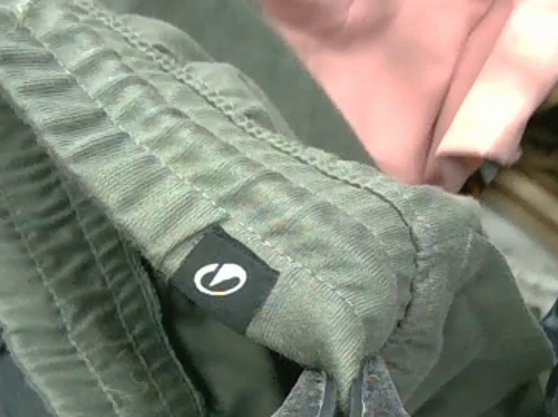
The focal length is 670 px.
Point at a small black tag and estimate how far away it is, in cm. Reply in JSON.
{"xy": [226, 278], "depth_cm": 13.5}
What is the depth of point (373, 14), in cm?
46.8
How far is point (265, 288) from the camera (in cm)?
13.4
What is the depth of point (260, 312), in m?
0.133
